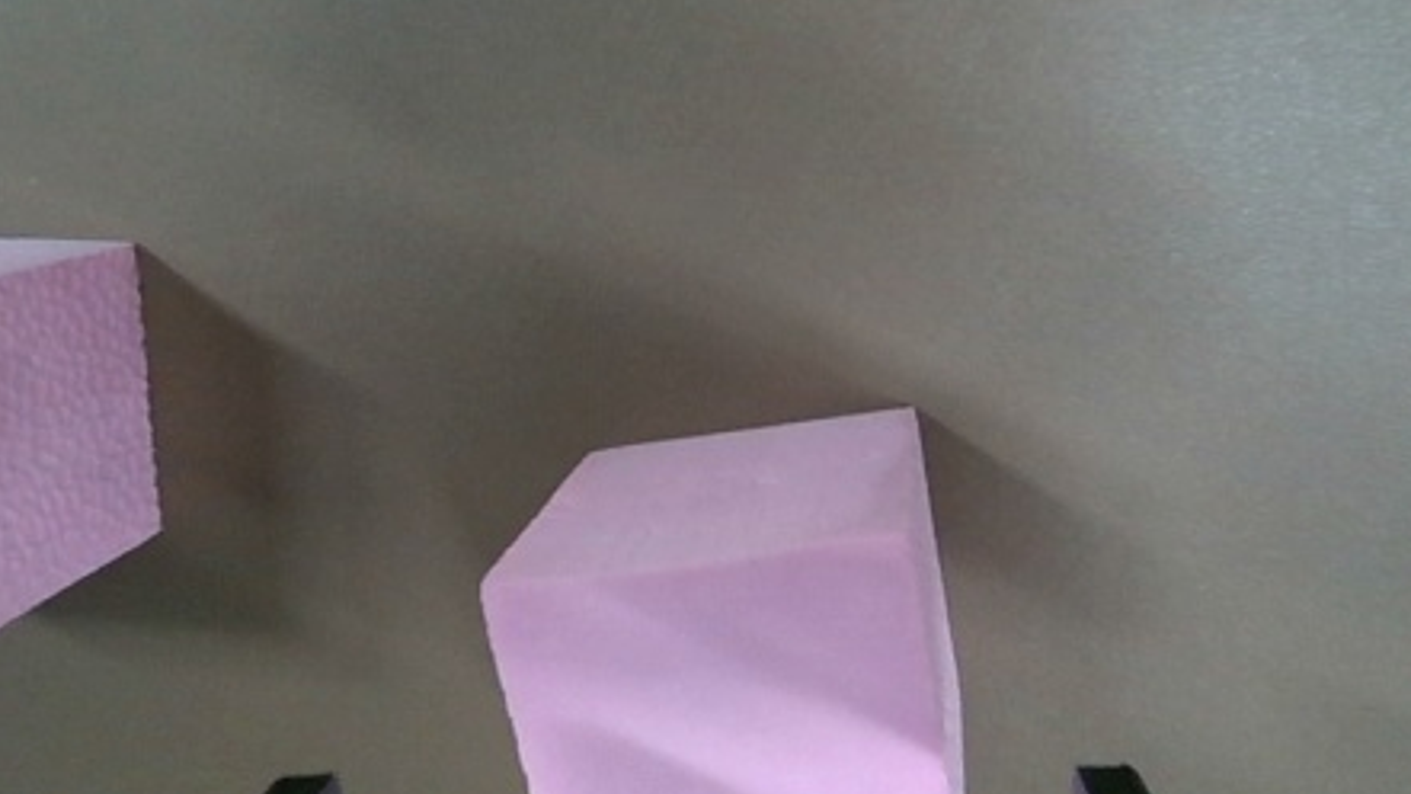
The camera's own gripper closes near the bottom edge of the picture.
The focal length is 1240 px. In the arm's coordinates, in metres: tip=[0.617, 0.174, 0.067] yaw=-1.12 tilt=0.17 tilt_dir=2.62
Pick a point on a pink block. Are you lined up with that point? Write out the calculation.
Pink block: at (737, 677)
Going straight down, the gripper lands at: (722, 761)
Offset right in the picture ≈ 0.003 m
Offset up in the picture ≈ 0.012 m
Picture right, in the arm's axes = (cos(yaw), sin(yaw)) = (cos(-1.12), sin(-1.12)) = (0.436, -0.900)
Picture up, in the arm's axes = (-sin(yaw), cos(yaw)) = (0.900, 0.436)
Move = offset right × picture right + offset up × picture up = 0.003 × (0.436, -0.900) + 0.012 × (0.900, 0.436) = (0.012, 0.003) m
Goal = tip + move = (0.617, 0.174) + (0.012, 0.003) = (0.629, 0.177) m
Distance to move = √(0.012² + 0.003²) = 0.012 m
Lined up (within 0.02 m)? 0.012 < 0.02, so yes
